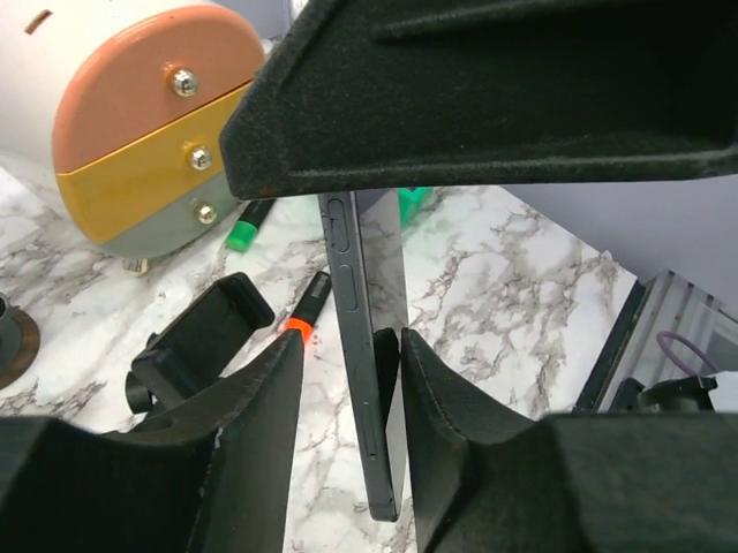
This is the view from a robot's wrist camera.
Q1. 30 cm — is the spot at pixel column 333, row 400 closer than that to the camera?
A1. nope

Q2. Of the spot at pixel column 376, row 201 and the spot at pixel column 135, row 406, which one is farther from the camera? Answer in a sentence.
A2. It's the spot at pixel column 135, row 406.

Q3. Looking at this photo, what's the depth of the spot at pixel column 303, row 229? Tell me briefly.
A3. Roughly 56.5 cm.

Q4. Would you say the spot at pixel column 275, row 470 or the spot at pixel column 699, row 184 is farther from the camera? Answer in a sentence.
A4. The farther one is the spot at pixel column 699, row 184.

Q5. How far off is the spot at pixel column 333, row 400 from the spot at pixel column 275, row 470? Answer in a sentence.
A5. It's about 36.0 cm.

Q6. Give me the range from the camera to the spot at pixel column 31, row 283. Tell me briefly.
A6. Approximately 45.8 cm.

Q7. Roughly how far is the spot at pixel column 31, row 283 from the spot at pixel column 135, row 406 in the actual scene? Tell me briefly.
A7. Roughly 34.1 cm.

